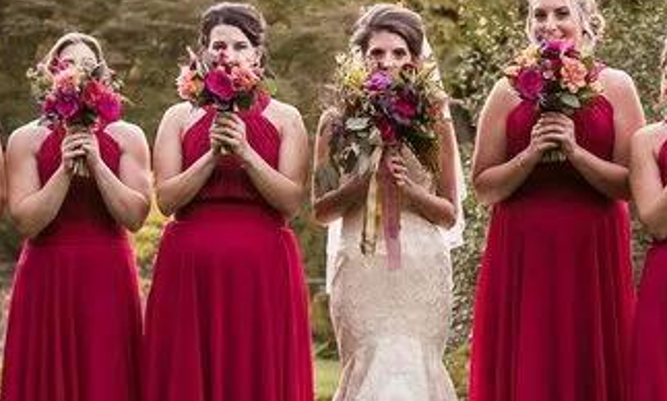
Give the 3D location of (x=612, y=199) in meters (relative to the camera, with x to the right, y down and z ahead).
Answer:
(1.29, 0.00, 10.51)

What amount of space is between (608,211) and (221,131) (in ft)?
6.03

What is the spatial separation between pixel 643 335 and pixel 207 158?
6.95ft

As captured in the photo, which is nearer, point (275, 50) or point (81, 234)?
point (81, 234)

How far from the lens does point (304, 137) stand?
34.8 feet

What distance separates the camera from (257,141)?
10.5 metres

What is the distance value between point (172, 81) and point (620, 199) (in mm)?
20174

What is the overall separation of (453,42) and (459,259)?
1378cm

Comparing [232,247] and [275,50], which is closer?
[232,247]

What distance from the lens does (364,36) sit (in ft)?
34.8

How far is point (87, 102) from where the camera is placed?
10.3 m

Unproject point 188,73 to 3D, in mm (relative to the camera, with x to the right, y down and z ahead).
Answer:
(-649, -571, 10247)

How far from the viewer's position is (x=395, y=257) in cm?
1079

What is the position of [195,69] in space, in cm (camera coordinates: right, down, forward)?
(-63, -59, 1031)

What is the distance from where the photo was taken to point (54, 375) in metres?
10.4

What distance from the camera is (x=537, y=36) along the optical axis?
1033 centimetres

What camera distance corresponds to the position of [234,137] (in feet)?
33.6

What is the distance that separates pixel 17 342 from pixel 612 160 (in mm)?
2872

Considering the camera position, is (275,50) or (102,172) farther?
(275,50)

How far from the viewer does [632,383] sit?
10.1 meters

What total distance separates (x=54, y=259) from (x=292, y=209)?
1.12 metres
